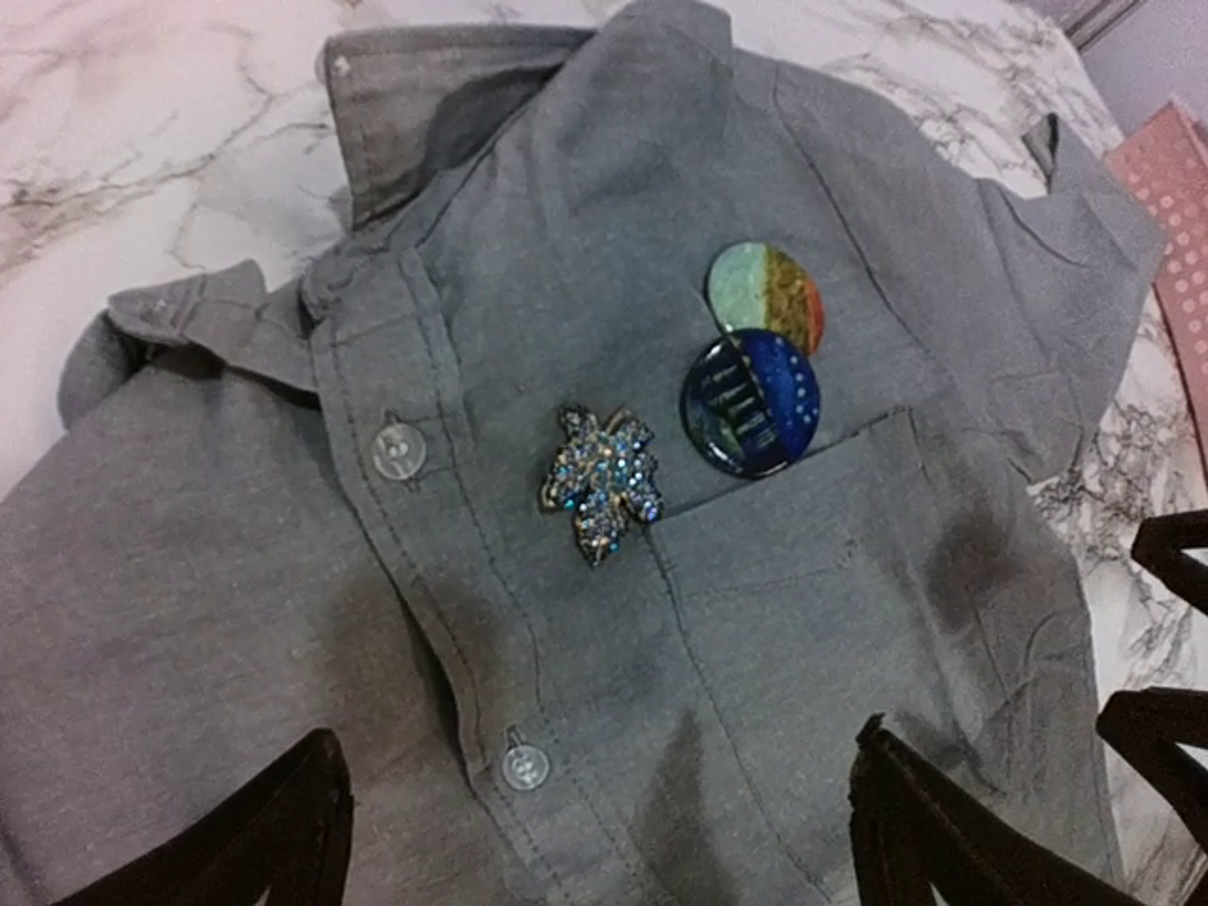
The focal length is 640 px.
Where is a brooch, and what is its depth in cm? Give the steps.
Position in the image: (601, 472)
Edges: (601, 427), (601, 561)
Apparent size = 561 - 427 = 134 px
True size ~ 3.5 cm
Distance from the camera = focal length * true size / apparent size = 640 * 3.5 / 134 = 16.7 cm
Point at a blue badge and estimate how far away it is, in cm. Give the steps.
Position in the image: (752, 397)
Edges: (719, 340), (783, 466)
Apparent size = sqrt((783 - 719)**2 + (466 - 340)**2) = 141 px
True size ~ 4.3 cm
Distance from the camera = focal length * true size / apparent size = 640 * 4.3 / 141 = 19.5 cm
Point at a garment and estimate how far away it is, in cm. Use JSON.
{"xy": [229, 580], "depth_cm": 11.4}
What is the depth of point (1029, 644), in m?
0.206
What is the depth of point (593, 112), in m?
0.160
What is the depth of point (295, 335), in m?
0.121
